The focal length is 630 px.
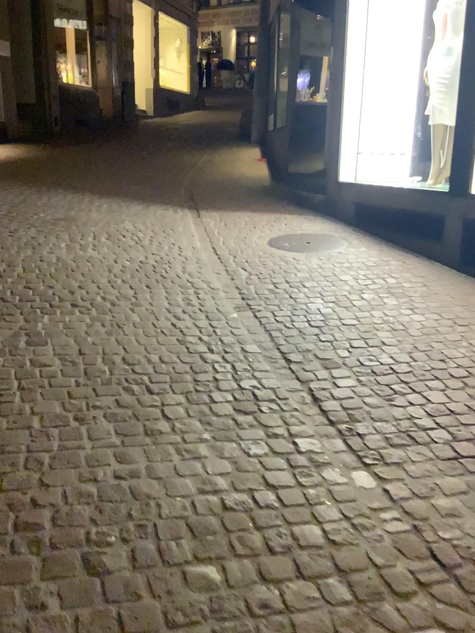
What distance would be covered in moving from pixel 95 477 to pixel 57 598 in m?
0.53

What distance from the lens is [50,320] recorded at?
334 centimetres

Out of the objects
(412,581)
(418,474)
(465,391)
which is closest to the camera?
(412,581)

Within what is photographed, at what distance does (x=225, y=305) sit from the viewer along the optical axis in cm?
387

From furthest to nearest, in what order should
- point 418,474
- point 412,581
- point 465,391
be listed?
point 465,391 > point 418,474 > point 412,581

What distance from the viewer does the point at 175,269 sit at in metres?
4.47

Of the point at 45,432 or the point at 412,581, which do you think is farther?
the point at 45,432

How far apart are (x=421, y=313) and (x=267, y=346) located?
3.63 ft

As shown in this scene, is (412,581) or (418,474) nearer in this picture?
(412,581)

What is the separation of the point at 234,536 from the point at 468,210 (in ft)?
12.0

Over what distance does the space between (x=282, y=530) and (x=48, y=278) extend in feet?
8.50

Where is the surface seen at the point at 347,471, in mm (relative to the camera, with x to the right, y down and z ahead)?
(398, 561, 2280)

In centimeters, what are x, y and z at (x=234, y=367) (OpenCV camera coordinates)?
(-1, 25, 304)

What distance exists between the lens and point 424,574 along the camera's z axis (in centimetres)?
181

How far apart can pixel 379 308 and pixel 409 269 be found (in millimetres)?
942

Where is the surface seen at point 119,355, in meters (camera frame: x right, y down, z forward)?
(-0.57, 0.19, 3.02)

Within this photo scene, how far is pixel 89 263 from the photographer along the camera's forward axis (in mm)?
4363

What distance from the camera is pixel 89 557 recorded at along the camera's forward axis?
1738mm

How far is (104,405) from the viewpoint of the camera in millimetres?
2555

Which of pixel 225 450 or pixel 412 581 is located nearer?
pixel 412 581

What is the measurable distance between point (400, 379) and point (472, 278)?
6.25ft

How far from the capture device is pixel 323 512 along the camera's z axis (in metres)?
2.04

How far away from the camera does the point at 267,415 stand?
264cm
